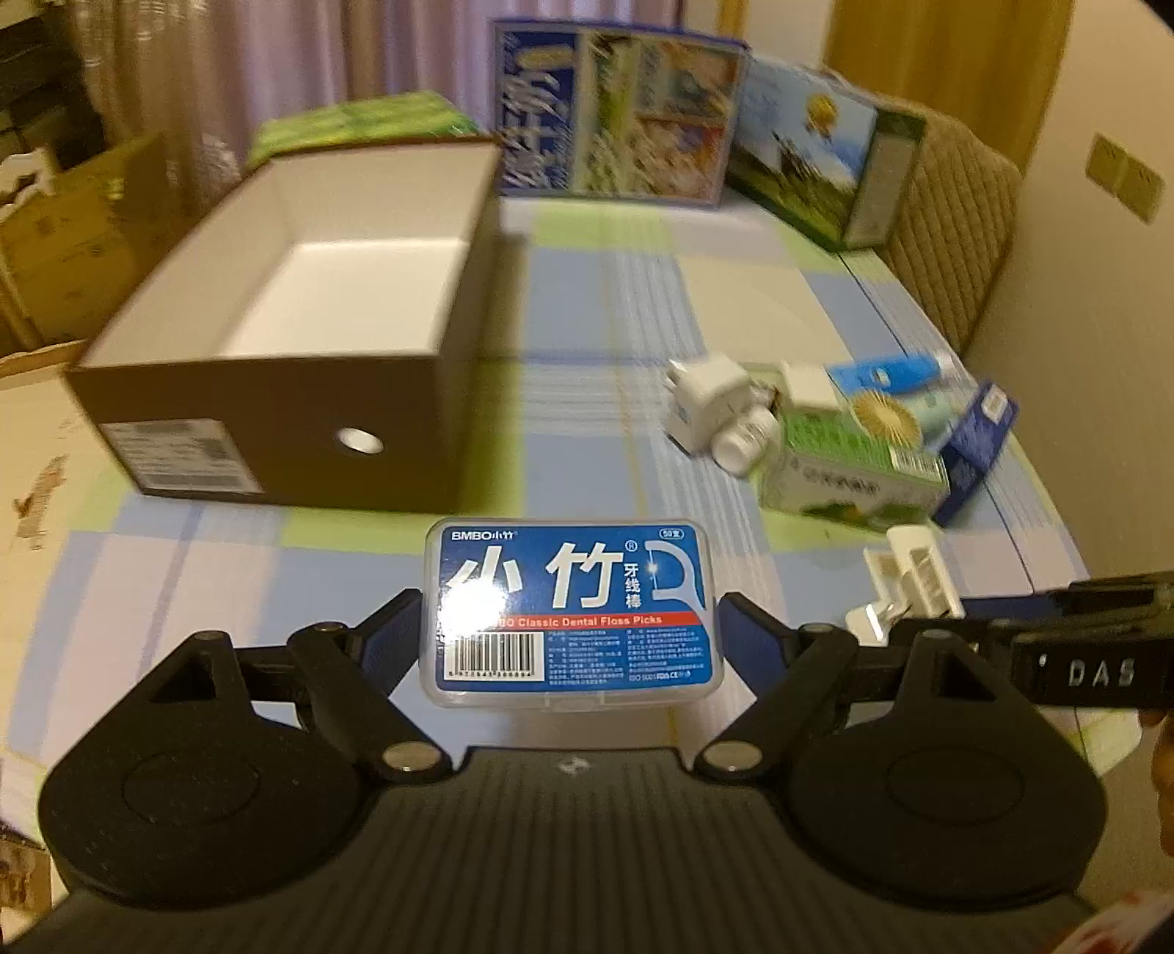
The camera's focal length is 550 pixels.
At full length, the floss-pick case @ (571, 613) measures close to 0.078 m.
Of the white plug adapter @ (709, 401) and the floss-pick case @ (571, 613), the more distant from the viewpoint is the white plug adapter.
